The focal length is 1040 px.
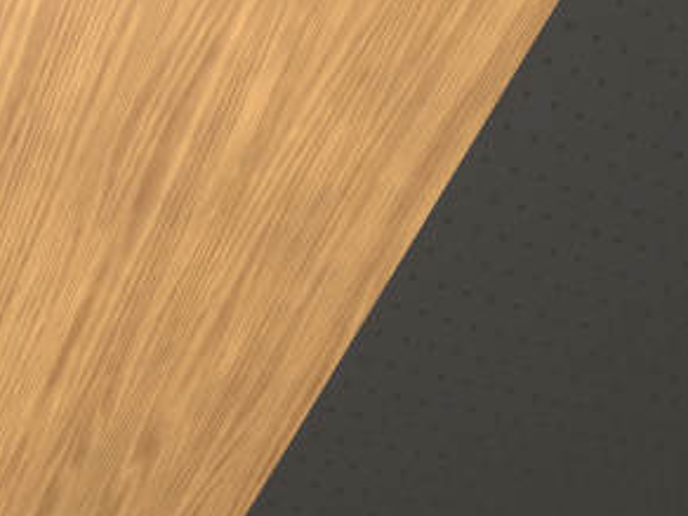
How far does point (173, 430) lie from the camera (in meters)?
0.628

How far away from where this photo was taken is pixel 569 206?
5.879 feet

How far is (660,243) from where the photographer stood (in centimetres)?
192.8

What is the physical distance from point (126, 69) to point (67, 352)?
17.1 cm

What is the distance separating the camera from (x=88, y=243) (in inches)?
20.95

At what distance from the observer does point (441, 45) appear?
0.547 metres

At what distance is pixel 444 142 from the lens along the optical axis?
583mm

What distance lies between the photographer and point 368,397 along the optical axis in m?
1.875

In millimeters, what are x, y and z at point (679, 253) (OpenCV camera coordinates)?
(603, -9, 1960)

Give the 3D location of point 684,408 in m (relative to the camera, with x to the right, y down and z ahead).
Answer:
(0.698, 0.312, 2.239)

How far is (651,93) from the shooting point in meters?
1.719

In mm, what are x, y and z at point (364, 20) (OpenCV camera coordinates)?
(9, -119, 521)

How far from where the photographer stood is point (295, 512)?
1.980 metres
